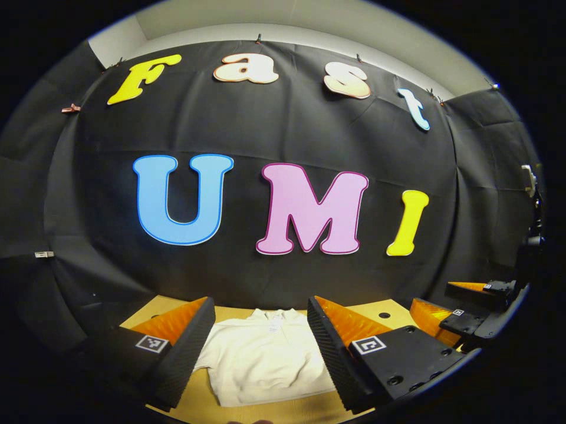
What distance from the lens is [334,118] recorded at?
1.803ft

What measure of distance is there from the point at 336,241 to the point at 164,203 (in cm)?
56.9

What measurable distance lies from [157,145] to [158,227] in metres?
0.305

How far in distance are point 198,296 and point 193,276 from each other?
115 mm

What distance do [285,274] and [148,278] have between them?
534 millimetres

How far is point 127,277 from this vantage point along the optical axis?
536mm

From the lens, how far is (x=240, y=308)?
65.5 centimetres

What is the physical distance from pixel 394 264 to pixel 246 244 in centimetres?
60.7

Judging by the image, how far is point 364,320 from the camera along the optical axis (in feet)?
0.328

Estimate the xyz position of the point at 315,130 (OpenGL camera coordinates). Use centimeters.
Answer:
(11.0, 29.5, -54.5)

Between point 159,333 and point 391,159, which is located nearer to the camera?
point 159,333

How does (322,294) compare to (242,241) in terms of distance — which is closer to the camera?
(242,241)

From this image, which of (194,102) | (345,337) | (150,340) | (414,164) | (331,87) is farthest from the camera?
(414,164)

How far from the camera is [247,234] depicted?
1.837ft

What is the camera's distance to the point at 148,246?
51.9cm

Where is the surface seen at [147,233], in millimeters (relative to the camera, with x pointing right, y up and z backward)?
(-448, -80, -507)

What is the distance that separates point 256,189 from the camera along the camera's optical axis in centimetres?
54.3

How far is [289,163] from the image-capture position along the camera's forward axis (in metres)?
0.546

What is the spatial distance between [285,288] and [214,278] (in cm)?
25.7

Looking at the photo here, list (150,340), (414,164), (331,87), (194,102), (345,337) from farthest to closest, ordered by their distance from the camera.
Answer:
(414,164), (331,87), (194,102), (345,337), (150,340)

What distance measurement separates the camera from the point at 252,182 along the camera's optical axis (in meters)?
0.538

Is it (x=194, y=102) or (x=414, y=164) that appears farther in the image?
(x=414, y=164)

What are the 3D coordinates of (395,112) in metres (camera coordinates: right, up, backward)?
(0.473, 0.459, -0.567)
